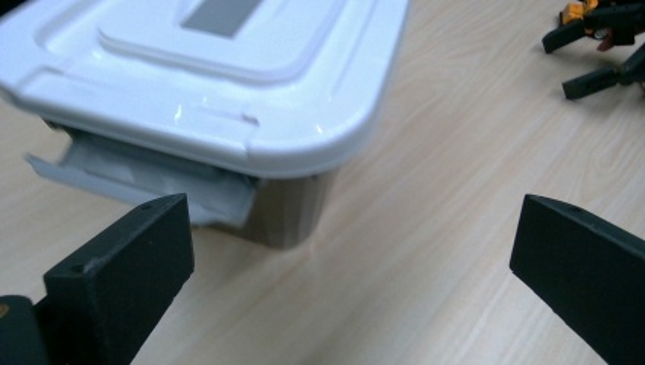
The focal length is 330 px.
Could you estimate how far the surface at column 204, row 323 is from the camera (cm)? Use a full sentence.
The estimated depth of the surface at column 204, row 323 from the camera is 20.3cm.
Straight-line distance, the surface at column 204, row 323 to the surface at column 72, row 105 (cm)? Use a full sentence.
The estimated distance from the surface at column 72, row 105 to the surface at column 204, row 323 is 14.1cm.
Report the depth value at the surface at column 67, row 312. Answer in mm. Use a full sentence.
Along the camera's viewing axis, the surface at column 67, row 312 is 52mm out.
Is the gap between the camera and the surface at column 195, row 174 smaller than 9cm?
No
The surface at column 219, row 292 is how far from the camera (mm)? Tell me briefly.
The depth of the surface at column 219, row 292 is 214mm.
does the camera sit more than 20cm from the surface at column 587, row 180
Yes
